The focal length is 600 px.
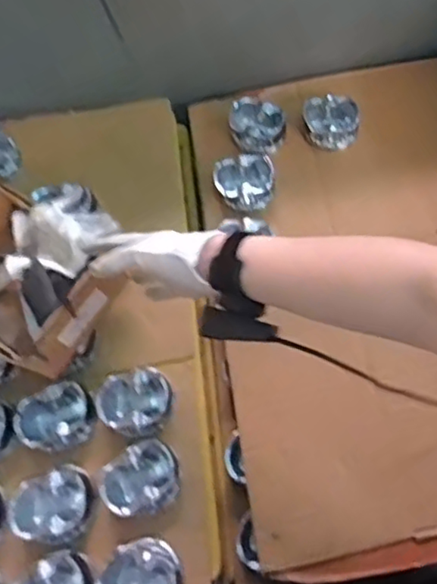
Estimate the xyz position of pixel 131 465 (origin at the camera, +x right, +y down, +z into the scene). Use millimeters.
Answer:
(-93, 190, 742)

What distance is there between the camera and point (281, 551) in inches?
28.29

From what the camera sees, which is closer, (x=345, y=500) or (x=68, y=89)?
(x=345, y=500)

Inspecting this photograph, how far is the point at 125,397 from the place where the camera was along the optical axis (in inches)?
31.15

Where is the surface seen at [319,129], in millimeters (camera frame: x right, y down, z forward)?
(146, -236, 834)

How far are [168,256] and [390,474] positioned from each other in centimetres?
36.9

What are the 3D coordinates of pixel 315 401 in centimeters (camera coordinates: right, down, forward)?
(12.0, 12.8, 74.5)

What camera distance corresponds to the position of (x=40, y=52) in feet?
2.815

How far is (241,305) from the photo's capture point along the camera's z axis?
0.563 metres

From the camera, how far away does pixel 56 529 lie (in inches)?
28.94

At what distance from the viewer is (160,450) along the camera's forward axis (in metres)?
0.749

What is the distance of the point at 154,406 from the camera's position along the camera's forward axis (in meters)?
0.785

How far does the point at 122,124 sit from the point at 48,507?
0.570 meters

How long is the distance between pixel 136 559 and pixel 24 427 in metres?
0.200

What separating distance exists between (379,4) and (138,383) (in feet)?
1.981

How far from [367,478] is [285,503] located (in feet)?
0.323

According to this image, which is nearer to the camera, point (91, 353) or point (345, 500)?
point (345, 500)

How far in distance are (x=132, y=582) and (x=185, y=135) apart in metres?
0.597

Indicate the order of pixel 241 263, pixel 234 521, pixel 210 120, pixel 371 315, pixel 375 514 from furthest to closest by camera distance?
1. pixel 210 120
2. pixel 234 521
3. pixel 375 514
4. pixel 241 263
5. pixel 371 315

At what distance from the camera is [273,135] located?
866 mm

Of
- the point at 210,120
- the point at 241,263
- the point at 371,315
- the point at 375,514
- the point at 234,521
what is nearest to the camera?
the point at 371,315

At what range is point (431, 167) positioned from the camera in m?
0.860

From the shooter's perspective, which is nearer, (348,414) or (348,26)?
(348,414)
